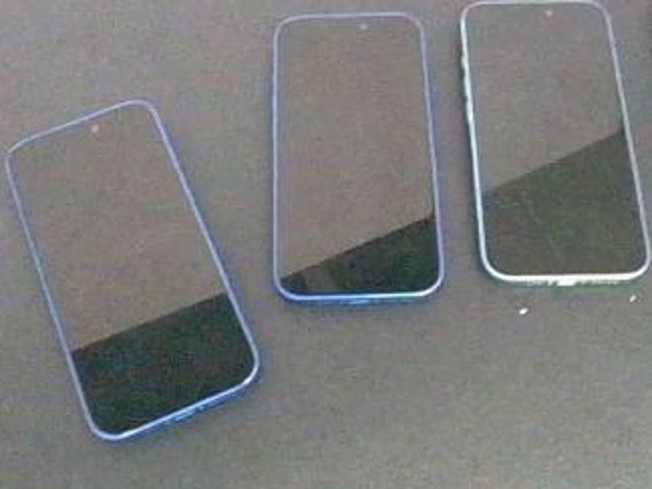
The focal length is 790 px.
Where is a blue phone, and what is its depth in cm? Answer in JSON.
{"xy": [151, 327], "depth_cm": 32.7}
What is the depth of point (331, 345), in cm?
32.5
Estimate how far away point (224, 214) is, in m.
0.349
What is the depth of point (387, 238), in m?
0.336
